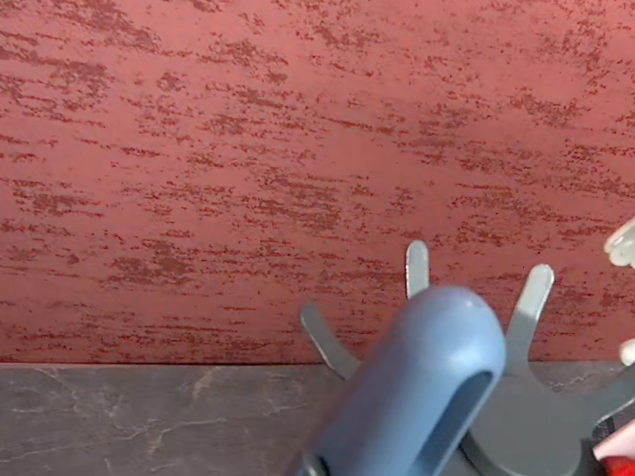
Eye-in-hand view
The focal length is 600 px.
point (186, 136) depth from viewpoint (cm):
49.1
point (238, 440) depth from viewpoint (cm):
57.3
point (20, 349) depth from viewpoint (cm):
60.7
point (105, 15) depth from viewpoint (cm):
43.3
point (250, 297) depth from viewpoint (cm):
60.5
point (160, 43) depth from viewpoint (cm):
44.6
